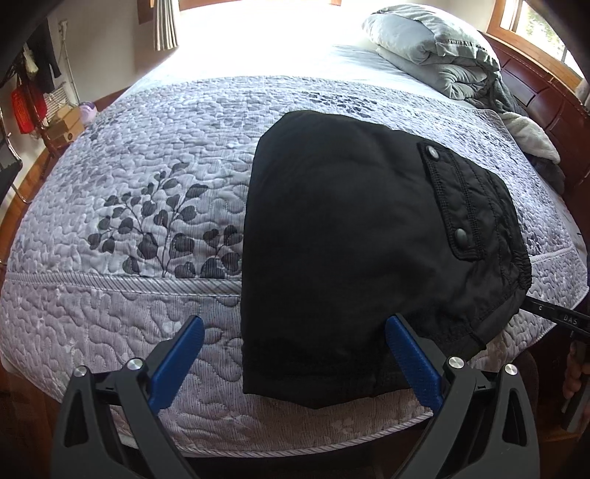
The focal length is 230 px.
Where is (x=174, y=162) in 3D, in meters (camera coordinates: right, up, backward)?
(-0.170, 0.126, -0.269)

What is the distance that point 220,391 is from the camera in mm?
154

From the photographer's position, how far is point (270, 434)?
13.7cm

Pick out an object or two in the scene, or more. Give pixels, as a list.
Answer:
- grey comforter (431,48)
- black pants (354,251)

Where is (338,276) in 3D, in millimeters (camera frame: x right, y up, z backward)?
(27, -16, -141)

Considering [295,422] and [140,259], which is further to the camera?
[140,259]

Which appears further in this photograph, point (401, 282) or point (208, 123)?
point (208, 123)

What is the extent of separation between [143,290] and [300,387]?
0.544 feet

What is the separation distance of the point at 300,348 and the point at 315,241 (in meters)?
0.070

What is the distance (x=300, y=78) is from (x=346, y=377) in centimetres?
70.4

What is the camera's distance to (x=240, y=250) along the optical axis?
0.209m

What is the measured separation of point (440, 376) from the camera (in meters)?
0.061

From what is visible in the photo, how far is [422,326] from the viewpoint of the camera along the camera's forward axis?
134 millimetres

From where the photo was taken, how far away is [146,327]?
166 mm

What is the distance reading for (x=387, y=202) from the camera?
153 millimetres

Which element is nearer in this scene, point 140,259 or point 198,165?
point 140,259

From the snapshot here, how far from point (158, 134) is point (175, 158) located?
11.2cm

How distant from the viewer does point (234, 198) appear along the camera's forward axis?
9.47 inches
